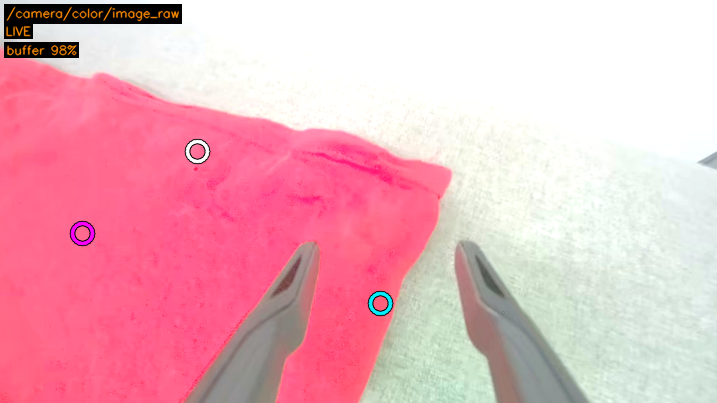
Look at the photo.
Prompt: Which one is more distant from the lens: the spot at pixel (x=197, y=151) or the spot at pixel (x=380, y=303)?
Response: That's the spot at pixel (x=197, y=151).

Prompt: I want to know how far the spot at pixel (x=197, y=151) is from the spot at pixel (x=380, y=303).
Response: Looks like 151 millimetres.

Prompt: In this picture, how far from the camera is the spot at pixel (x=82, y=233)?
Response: Roughly 203 millimetres.

